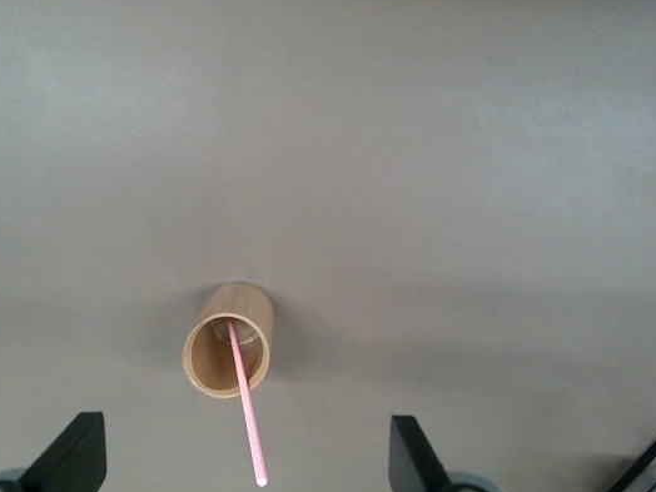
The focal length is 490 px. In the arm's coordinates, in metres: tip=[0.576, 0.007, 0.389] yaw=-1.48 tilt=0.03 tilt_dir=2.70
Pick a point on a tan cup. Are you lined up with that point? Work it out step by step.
Tan cup: pixel (240, 302)
Going straight down, the gripper lands at: (276, 253)
Error right in the image ~ -0.034 m
Error up in the image ~ -0.037 m
Image right, in the arm's axes = (cos(yaw), sin(yaw)) = (cos(-1.48), sin(-1.48)) = (0.091, -0.996)
Image up, in the arm's axes = (-sin(yaw), cos(yaw)) = (0.996, 0.091)
Move = error right * image right + error up * image up = -0.034 * (0.091, -0.996) + (-0.037) * (0.996, 0.091) = (-0.040, 0.030) m
New position = tip + move = (0.576, 0.007) + (-0.040, 0.030) = (0.536, 0.037) m
Distance to move = sqrt((-0.040)**2 + 0.030**2) = 0.050 m
Lined up (within 0.02 m)? 0.050 >= 0.02, so no
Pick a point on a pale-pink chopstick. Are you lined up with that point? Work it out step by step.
Pale-pink chopstick: pixel (238, 364)
Going straight down, the gripper lands at: (276, 253)
Error right in the image ~ -0.034 m
Error up in the image ~ -0.086 m
Image right, in the arm's axes = (cos(yaw), sin(yaw)) = (cos(-1.48), sin(-1.48)) = (0.091, -0.996)
Image up, in the arm's axes = (-sin(yaw), cos(yaw)) = (0.996, 0.091)
Move = error right * image right + error up * image up = -0.034 * (0.091, -0.996) + (-0.086) * (0.996, 0.091) = (-0.089, 0.026) m
New position = tip + move = (0.576, 0.007) + (-0.089, 0.026) = (0.487, 0.033) m
Distance to move = sqrt((-0.089)**2 + 0.026**2) = 0.093 m
Lined up (within 0.02 m)? 0.093 >= 0.02, so no
